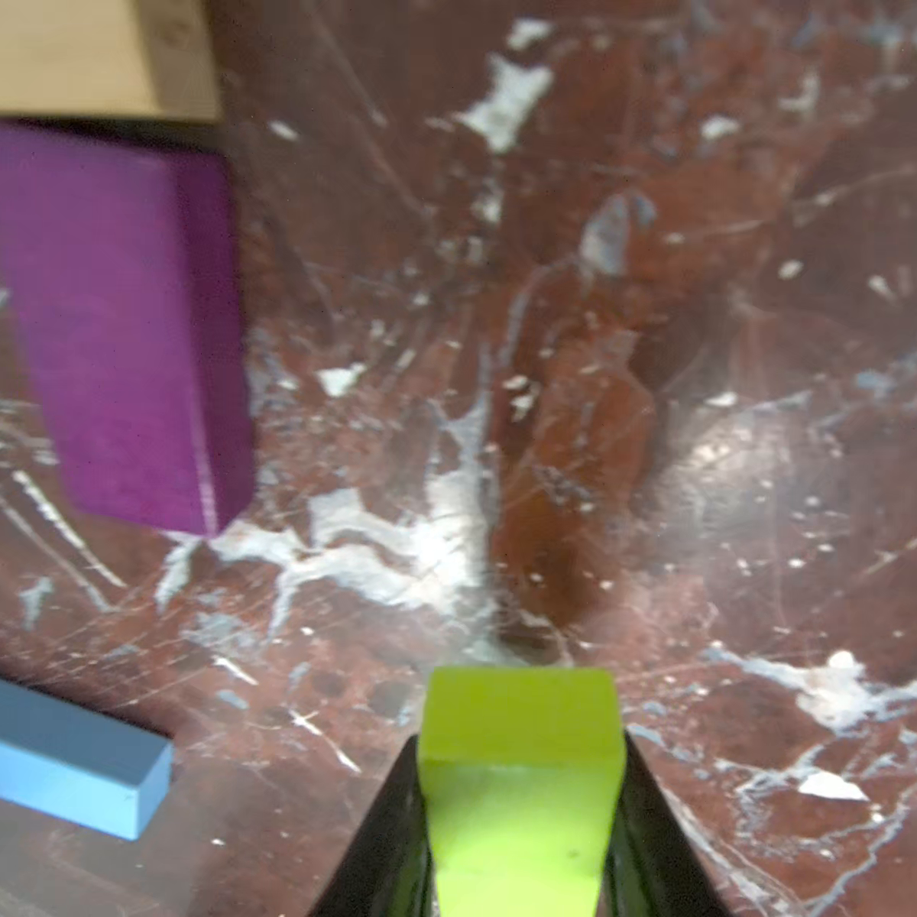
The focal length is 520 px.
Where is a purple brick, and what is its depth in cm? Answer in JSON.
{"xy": [117, 319], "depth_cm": 7.8}
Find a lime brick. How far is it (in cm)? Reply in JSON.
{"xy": [518, 792], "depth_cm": 7.4}
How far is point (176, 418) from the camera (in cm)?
8.5
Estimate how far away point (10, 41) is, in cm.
6.3
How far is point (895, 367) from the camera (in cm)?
8.3
